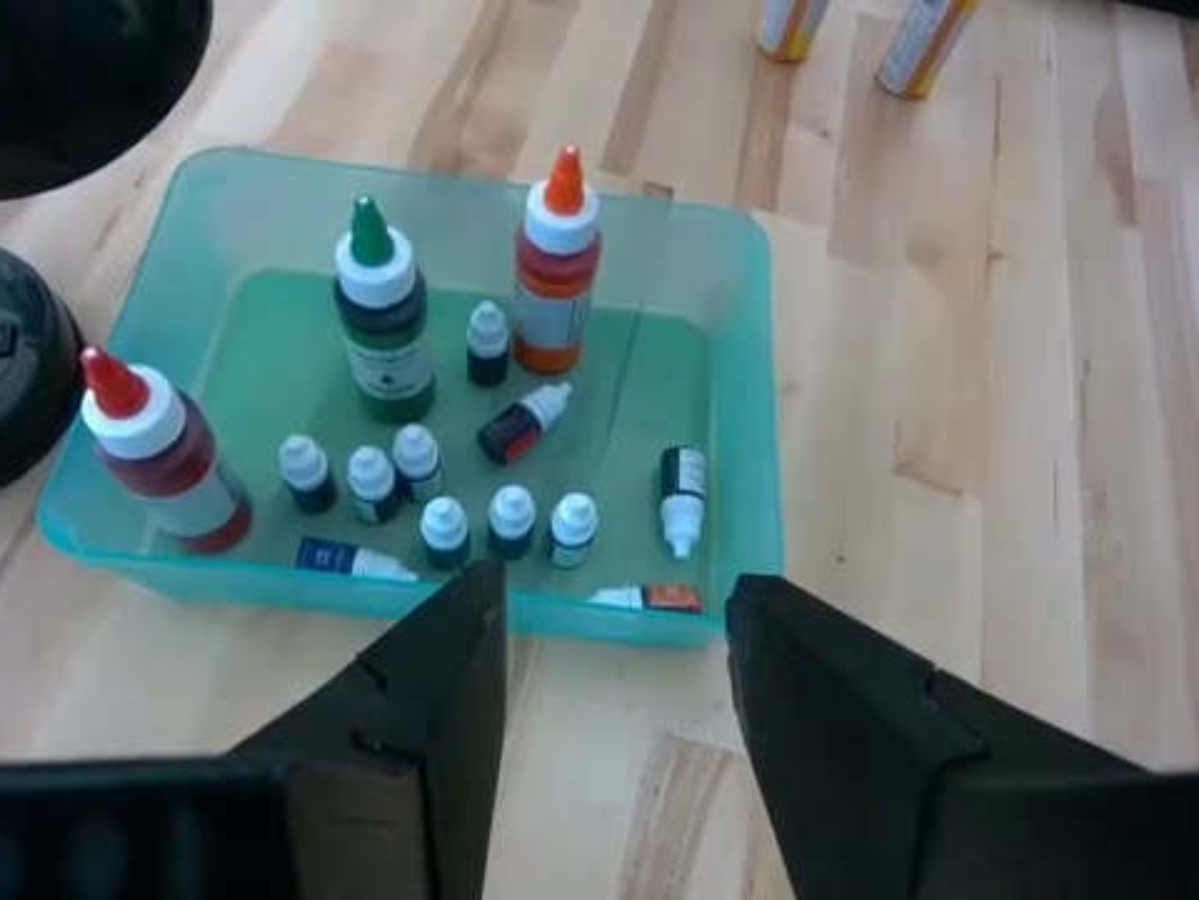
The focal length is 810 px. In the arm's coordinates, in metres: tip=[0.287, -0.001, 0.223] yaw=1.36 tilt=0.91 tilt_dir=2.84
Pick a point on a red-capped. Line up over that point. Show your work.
Red-capped: at (151, 451)
Going straight down, the gripper lands at: (517, 824)
Error right in the image ≈ -0.125 m
Error up in the image ≈ 0.096 m
Image right, in the arm's axes = (cos(yaw), sin(yaw)) = (cos(1.36), sin(1.36)) = (0.209, 0.978)
Image up, in the arm's axes = (-sin(yaw), cos(yaw)) = (-0.978, 0.209)
Move = error right × image right + error up × image up = -0.125 × (0.209, 0.978) + 0.096 × (-0.978, 0.209) = (-0.120, -0.102) m
New position = tip + move = (0.287, -0.001) + (-0.120, -0.102) = (0.167, -0.103) m
Length of the move = √((-0.120)² + (-0.102)²) = 0.157 m
Lined up already (within 0.02 m)? 0.157 ≥ 0.02, so no
